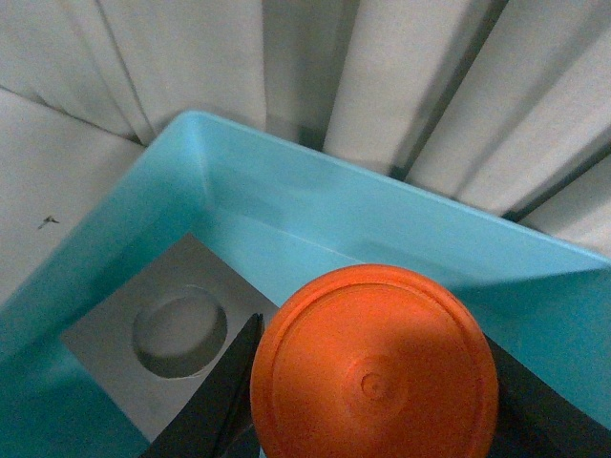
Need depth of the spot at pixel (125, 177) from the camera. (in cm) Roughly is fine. About 24 cm
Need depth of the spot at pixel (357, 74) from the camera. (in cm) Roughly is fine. About 21 cm
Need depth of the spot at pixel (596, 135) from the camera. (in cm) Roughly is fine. About 19 cm
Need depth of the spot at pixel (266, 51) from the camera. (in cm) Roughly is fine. About 25 cm
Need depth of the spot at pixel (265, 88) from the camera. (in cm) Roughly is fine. About 27 cm
